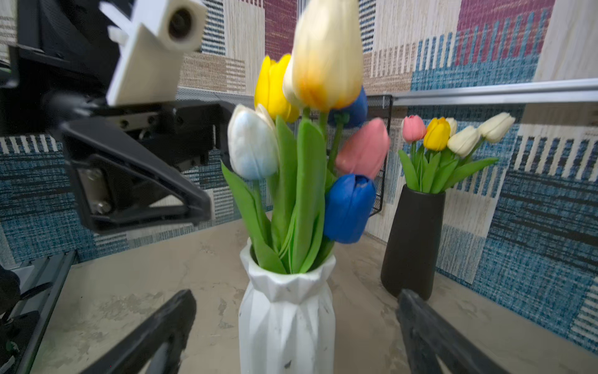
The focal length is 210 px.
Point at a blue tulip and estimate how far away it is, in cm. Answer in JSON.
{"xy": [352, 194], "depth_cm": 12.6}
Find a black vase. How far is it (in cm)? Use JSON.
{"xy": [414, 239], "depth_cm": 39.1}
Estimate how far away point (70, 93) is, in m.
0.18
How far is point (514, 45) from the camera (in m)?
0.38
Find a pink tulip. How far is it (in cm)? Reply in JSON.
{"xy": [362, 155], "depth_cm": 14.7}
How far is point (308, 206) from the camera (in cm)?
11.5
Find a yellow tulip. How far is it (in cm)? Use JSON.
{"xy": [327, 47], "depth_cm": 8.8}
